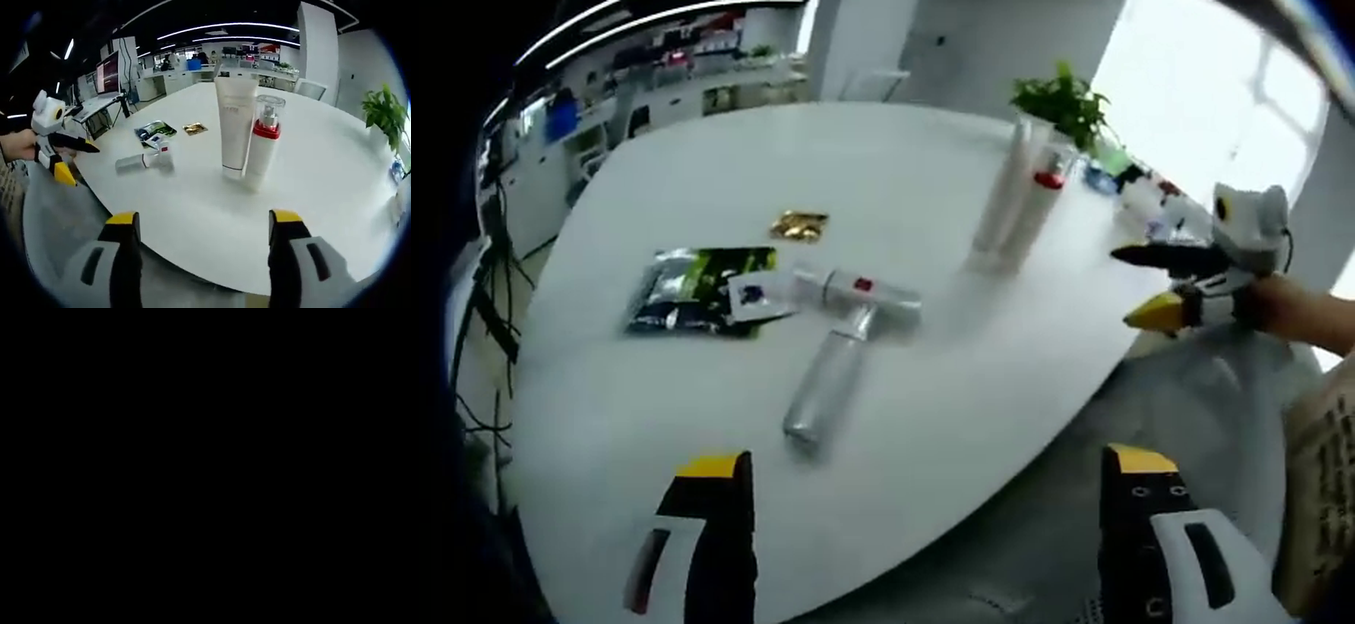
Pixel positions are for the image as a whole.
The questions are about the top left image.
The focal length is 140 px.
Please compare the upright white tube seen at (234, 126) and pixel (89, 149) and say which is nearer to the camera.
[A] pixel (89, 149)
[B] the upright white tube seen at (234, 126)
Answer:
B
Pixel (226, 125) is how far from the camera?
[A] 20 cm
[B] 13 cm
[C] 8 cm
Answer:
A
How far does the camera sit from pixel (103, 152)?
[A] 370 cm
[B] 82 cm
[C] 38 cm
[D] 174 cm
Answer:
C
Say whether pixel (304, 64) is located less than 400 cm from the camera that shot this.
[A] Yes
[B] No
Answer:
A
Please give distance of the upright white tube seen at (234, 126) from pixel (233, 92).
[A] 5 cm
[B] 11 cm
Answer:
A
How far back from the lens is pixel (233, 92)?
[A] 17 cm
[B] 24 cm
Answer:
A
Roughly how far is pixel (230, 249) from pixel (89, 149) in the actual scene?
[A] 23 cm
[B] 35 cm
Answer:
B
